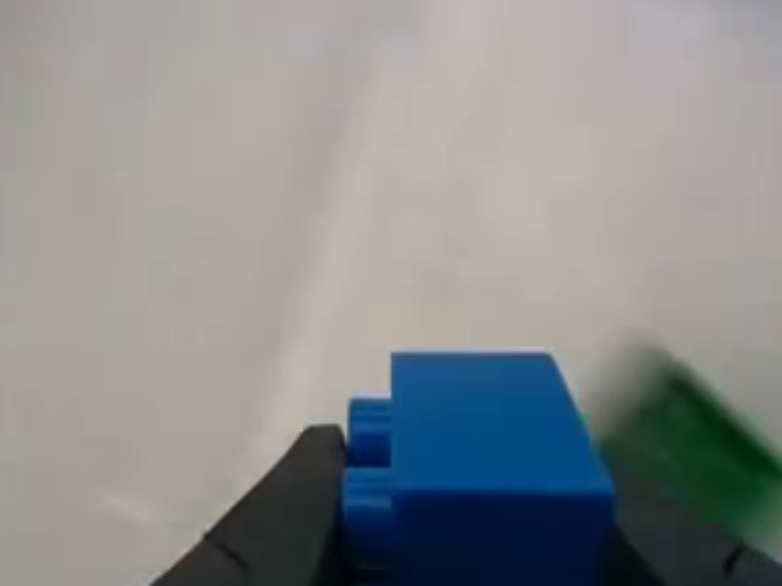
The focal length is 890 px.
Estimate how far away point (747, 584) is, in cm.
6.6
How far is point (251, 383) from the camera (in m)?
0.27
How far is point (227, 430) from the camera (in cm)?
26.6
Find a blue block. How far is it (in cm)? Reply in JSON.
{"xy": [480, 551], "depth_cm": 7.7}
